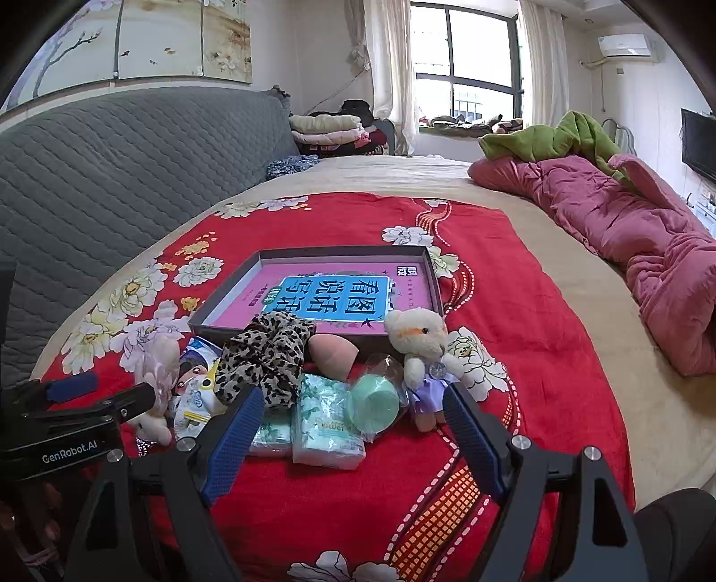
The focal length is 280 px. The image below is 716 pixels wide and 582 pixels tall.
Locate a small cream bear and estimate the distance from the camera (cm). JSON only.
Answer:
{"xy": [421, 345], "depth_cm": 21.5}

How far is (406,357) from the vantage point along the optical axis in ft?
0.728

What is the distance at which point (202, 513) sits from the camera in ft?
0.150

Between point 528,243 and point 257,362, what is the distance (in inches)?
23.38

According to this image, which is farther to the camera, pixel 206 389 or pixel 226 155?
pixel 226 155

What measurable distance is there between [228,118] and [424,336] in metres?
1.340

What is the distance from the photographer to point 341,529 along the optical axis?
151 millimetres

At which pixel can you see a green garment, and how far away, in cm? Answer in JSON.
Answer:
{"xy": [551, 139], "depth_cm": 68.8}

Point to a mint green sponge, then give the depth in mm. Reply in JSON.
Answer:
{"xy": [374, 403], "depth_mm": 199}

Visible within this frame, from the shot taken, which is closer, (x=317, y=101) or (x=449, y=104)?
(x=317, y=101)

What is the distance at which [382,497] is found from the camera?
0.557 ft

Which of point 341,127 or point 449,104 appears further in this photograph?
point 449,104

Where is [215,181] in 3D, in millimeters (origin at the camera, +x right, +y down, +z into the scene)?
(-568, -537, 922)

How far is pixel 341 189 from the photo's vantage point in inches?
34.83

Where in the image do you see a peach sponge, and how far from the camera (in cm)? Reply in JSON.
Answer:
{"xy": [334, 354], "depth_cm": 24.6}

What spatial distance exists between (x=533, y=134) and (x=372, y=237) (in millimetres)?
868

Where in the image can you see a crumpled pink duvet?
(627, 224)

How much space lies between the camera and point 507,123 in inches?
79.72

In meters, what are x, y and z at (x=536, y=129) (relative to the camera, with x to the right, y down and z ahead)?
(0.707, -0.719, 0.716)

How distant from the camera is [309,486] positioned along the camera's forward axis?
18.0 centimetres

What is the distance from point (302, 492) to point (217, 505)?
0.246 feet

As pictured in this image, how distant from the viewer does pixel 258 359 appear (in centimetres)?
21.4
